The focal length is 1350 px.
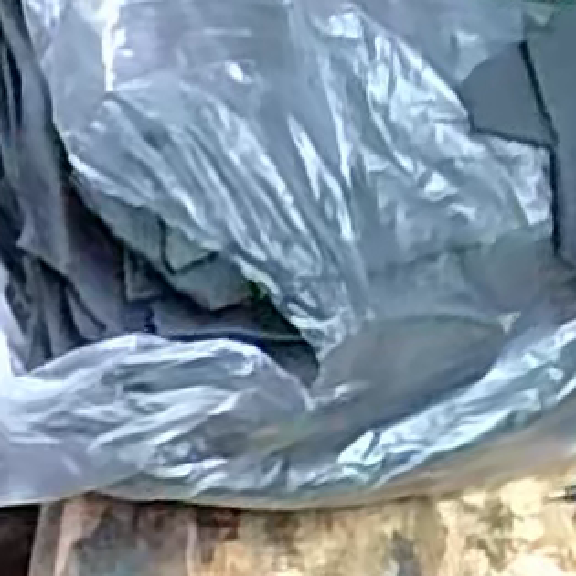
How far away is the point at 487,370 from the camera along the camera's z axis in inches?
16.41

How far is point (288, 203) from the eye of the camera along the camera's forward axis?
0.384 metres

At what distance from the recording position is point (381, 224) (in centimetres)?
40.0

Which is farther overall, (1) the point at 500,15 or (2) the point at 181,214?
(1) the point at 500,15

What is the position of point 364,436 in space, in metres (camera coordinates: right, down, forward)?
(0.023, 0.044, 0.404)

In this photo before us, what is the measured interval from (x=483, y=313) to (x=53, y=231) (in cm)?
13.2

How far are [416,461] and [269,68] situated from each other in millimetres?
125

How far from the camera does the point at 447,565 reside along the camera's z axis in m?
0.418

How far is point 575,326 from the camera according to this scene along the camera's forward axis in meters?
0.421

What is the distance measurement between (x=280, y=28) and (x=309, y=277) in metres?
0.082

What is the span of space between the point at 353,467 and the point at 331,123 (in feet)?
0.337

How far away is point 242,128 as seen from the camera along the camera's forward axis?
0.385m

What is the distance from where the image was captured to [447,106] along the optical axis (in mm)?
411

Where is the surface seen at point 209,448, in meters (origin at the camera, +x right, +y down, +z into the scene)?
(-0.022, 0.045, 0.383)

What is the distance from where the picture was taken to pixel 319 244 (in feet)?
1.261

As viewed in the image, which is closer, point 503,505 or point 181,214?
point 181,214

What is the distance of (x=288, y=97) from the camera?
0.398 meters

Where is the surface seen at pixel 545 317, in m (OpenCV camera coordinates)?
(0.081, 0.009, 0.419)

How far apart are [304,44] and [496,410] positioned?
12.6 cm

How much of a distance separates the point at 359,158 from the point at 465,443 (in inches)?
3.66

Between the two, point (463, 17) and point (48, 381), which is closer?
point (48, 381)
